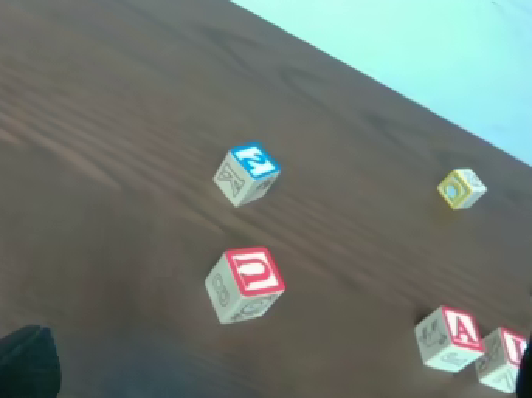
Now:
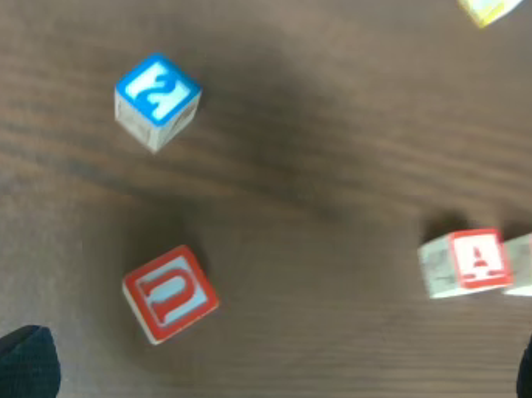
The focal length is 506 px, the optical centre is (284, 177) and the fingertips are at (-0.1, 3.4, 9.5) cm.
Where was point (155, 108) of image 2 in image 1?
[252, 169]
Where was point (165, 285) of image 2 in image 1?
[250, 265]
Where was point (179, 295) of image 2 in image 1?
[259, 274]
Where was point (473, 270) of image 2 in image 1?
[459, 334]
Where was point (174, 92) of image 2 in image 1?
[264, 164]
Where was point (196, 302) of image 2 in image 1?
[270, 283]
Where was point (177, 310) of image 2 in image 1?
[258, 283]
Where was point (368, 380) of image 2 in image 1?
out of view
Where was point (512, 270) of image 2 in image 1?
[486, 353]
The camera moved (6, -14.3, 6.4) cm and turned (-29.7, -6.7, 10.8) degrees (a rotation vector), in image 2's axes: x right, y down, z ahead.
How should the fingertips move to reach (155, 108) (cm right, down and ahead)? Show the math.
Match in image 1: (252, 169)
Lens distortion: small
Without the rotation = (252, 169) rotated by (29.7, 6.7, -10.8) degrees = (283, -119)
Parallax in y = -119 - 108 = -227 px
Pixels from centre = -119 - 177 = -296 px
Depth = (focal length * move down - pixels from centre * move ahead) / parallax = (506 * (-14.3) - (-296) * 6.4) / (-227) = (-7235.8 - (-1894.4)) / (-227) = -5341.4 / (-227) = 23.5 cm
Right of the camera = (x - centre x) * depth / focal length = (155 - 284) * 23.5 / 506 = -6.0 cm
Down from the camera = (y - centre y) * depth / focal length = (108 - 177) * 23.5 / 506 = -3.2 cm
From the fingertips = (right, down, depth) - fingertips = (-6.0, -3.2, 23.5) - (-0.1, 3.4, 9.5) = (-5.9, -6.6, 14.0) cm
Is that point where the fingertips would close? no
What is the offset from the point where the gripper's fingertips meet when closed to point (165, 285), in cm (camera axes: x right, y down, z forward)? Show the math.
Match in image 1: (250, 265)
Lens distortion: small
Without the rotation = (250, 265) rotated by (29.7, 6.7, -10.8) degrees = (302, -5)
Parallax in y = -5 - 285 = -290 px
Pixels from centre = -5 - 177 = -182 px
Depth = (focal length * move down - pixels from centre * move ahead) / parallax = (506 * (-14.3) - (-182) * 6.4) / (-290) = (-7235.8 - (-1164.8)) / (-290) = -6071 / (-290) = 20.9 cm
Right of the camera = (x - centre x) * depth / focal length = (165 - 284) * 20.9 / 506 = -4.9 cm
Down from the camera = (y - centre y) * depth / focal length = (285 - 177) * 20.9 / 506 = 4.5 cm
From the fingertips = (right, down, depth) - fingertips = (-4.9, 4.5, 20.9) - (-0.1, 3.4, 9.5) = (-4.8, 1.1, 11.4) cm
Is that point where the fingertips would close? no
